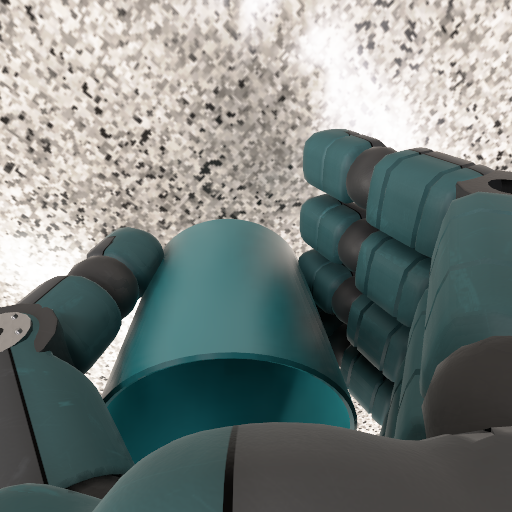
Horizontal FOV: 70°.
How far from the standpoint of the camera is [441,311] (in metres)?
0.06

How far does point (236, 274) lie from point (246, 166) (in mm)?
114

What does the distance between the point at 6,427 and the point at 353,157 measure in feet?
0.41

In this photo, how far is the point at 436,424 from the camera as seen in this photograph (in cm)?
5.0

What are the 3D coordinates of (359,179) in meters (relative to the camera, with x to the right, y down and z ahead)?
(0.035, -0.026, 0.123)

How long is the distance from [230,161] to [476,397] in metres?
0.20

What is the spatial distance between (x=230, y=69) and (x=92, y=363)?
16.3 centimetres

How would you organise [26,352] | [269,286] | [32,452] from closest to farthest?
1. [32,452]
2. [26,352]
3. [269,286]

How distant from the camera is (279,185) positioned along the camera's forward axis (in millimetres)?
237

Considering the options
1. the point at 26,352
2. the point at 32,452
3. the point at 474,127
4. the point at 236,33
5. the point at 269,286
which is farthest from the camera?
the point at 474,127

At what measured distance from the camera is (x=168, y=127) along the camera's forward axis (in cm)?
21.4

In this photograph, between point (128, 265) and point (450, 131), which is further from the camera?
point (450, 131)

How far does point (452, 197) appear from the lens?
3.74 inches

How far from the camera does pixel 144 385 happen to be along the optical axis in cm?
16.1

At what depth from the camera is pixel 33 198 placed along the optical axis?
0.23m

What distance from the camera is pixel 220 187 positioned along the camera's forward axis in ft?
0.78

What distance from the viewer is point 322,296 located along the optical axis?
165 millimetres

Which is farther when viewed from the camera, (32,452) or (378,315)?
(378,315)

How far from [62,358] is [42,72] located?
16.5cm

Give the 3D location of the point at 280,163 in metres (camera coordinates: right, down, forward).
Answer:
(0.015, -0.058, 0.229)

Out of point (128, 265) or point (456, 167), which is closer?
point (456, 167)

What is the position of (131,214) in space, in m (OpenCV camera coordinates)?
(-0.083, -0.028, 0.244)

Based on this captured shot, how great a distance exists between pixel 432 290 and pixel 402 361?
62 millimetres
